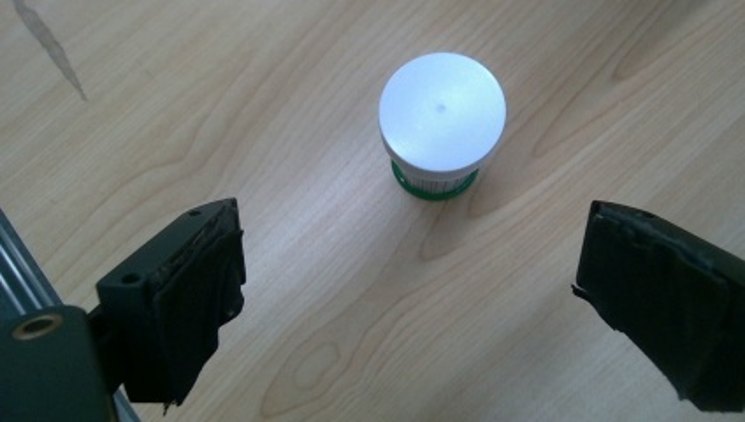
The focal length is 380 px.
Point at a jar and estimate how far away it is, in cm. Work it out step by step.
Position in the image: (443, 120)
Endpoints: (380, 126), (503, 126)
Size in the image = 503 - 380 = 123 px
Real size: about 3.8 cm
Depth = focal length * real size / size in the image = 380 * 3.8 / 123 = 11.7 cm
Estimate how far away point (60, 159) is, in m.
0.199
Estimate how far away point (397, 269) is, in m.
0.167
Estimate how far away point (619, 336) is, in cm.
15.2
